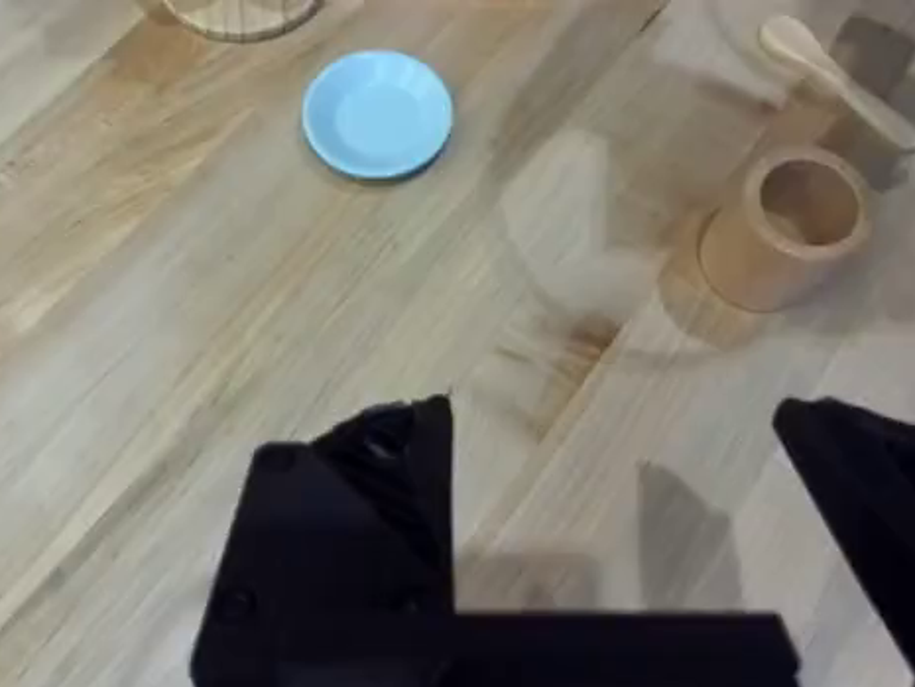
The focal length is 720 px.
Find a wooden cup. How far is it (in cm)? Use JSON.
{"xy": [805, 195], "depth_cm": 34.3}
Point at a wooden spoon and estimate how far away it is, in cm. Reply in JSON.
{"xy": [788, 42], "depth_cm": 40.9}
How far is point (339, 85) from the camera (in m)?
0.386
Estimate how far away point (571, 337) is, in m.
0.352
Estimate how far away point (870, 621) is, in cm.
31.5
